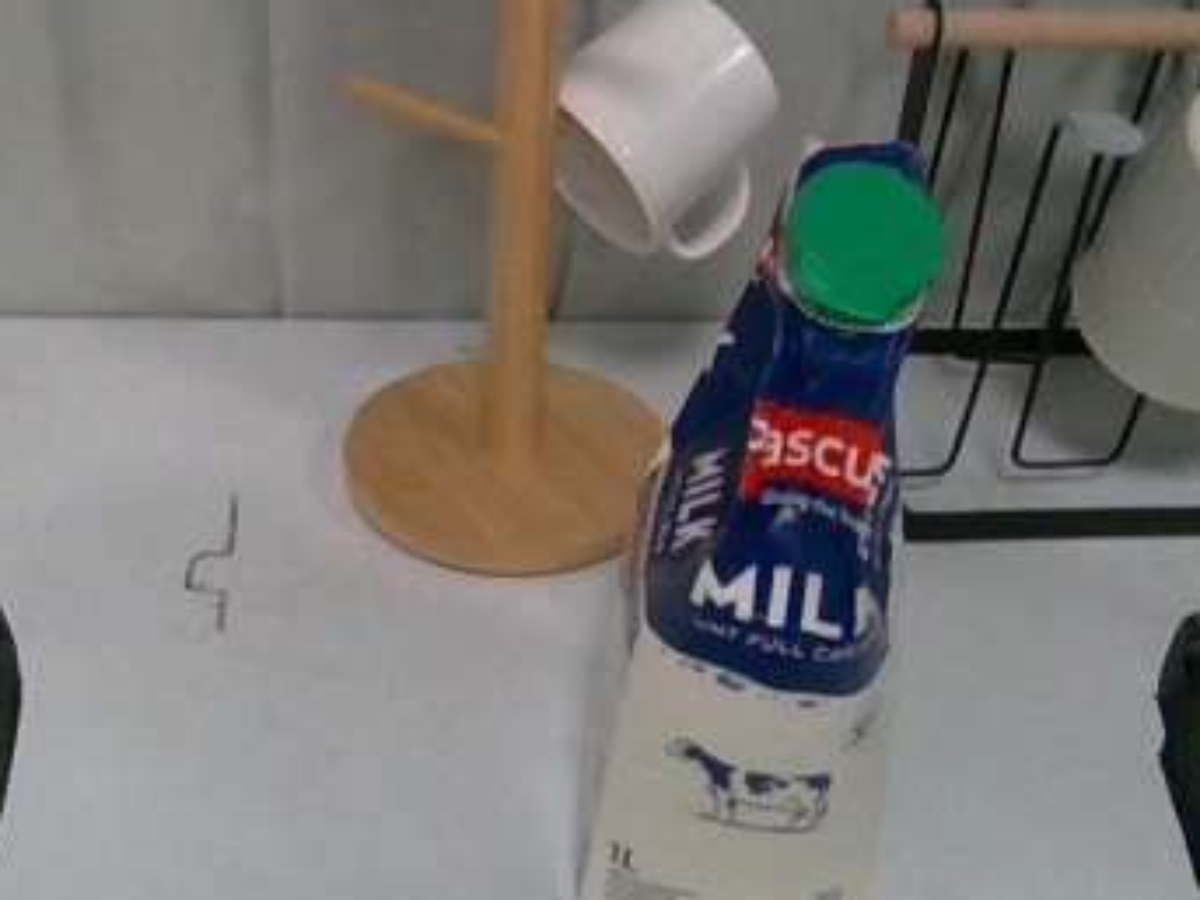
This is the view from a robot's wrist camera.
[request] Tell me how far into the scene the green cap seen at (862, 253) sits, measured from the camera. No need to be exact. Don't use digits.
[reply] twenty-seven centimetres
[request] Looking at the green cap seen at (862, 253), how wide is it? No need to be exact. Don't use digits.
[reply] three centimetres
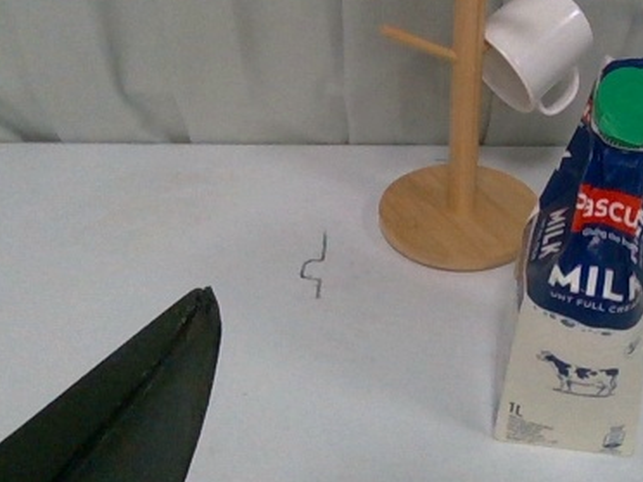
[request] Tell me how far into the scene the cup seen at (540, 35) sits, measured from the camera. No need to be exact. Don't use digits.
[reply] forty-six centimetres
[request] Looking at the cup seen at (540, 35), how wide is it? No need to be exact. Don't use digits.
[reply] nine centimetres
